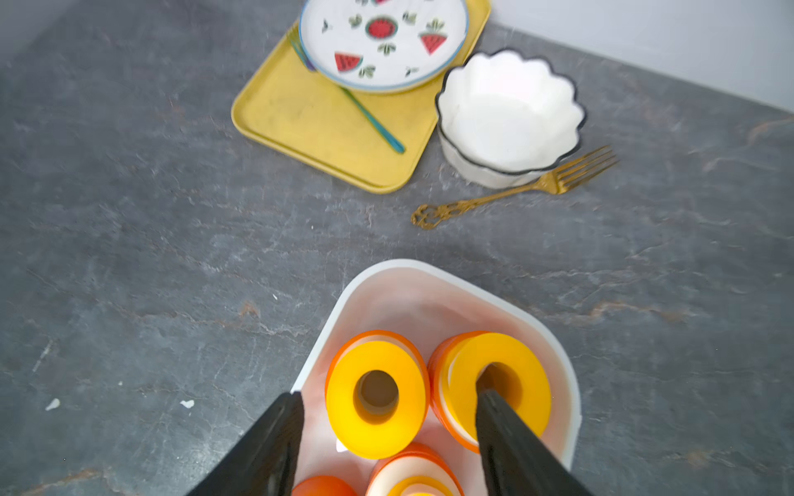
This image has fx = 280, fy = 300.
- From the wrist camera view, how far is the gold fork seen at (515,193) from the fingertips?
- Something like 251 mm.
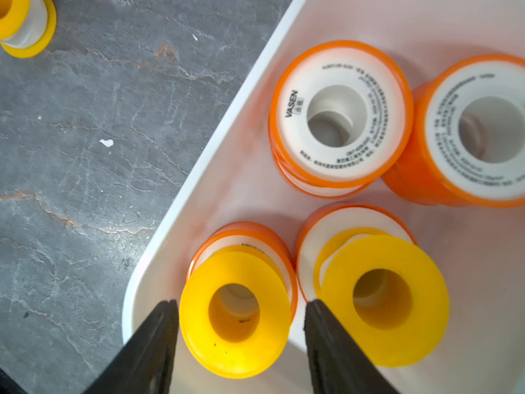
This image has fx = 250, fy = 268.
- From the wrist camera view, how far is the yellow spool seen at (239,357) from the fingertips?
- Something like 48 mm.
